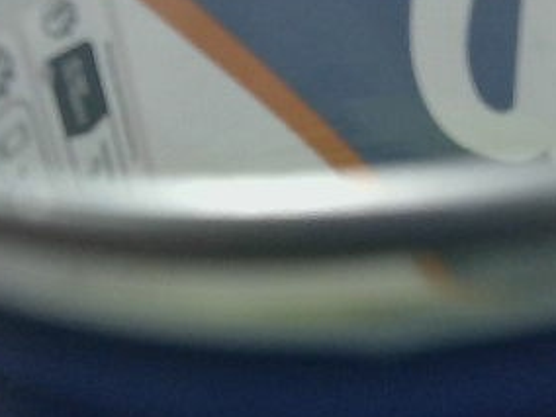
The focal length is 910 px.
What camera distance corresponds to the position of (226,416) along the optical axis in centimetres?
8.4

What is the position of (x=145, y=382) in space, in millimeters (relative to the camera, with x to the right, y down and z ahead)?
(-12, 16, 84)

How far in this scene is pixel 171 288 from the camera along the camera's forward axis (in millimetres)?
80

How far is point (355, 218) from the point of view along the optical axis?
0.078 meters

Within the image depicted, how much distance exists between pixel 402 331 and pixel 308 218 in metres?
0.014

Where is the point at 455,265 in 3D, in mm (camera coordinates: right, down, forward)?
(16, 5, 81)

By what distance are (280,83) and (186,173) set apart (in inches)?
0.93

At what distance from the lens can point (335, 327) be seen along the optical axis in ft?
0.268

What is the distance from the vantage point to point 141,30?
0.156 meters

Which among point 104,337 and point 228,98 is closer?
point 104,337

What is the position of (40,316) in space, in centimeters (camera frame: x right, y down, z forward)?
(-2.1, 1.0, 8.3)

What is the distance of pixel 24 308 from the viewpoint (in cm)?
8.3

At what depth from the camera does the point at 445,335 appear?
0.083 metres

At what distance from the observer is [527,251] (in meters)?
0.083

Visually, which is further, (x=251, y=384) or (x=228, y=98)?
(x=228, y=98)

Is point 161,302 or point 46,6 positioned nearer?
point 161,302

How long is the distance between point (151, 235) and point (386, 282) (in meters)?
0.021

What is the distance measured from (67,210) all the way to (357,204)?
0.080ft

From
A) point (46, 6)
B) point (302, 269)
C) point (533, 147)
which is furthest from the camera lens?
point (533, 147)

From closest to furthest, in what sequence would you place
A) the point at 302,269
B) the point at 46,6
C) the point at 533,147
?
the point at 302,269
the point at 46,6
the point at 533,147

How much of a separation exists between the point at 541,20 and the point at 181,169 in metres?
0.070

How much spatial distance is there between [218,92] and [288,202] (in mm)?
90

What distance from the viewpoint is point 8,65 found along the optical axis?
0.144 metres
